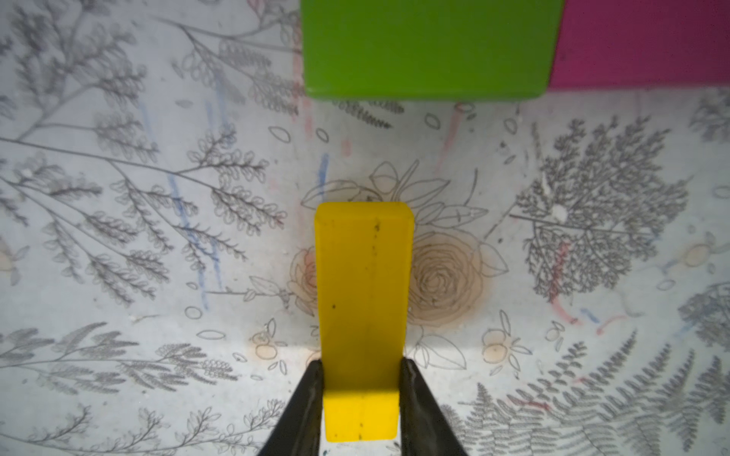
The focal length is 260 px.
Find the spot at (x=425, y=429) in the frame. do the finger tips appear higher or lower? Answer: The finger tips are higher in the frame.
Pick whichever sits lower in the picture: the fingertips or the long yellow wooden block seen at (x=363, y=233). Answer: In the picture, the fingertips appear lower than the long yellow wooden block seen at (x=363, y=233).
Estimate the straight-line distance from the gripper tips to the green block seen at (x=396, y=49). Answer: That's about 0.097 m.
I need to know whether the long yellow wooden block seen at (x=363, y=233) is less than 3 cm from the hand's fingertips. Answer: no
